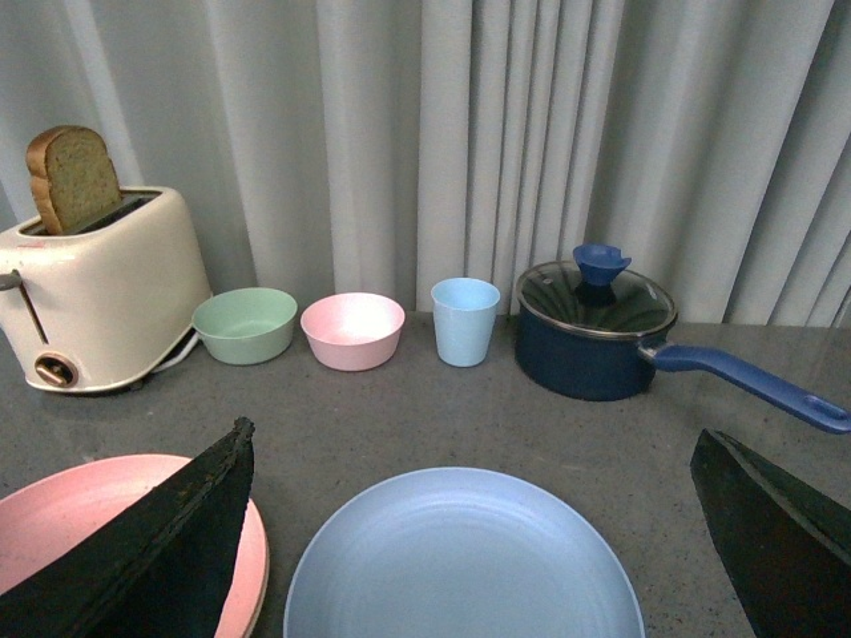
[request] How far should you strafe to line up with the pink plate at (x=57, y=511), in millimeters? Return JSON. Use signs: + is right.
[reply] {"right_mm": -285}
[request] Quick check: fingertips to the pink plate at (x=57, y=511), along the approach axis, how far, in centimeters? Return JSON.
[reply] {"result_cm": 19.4}
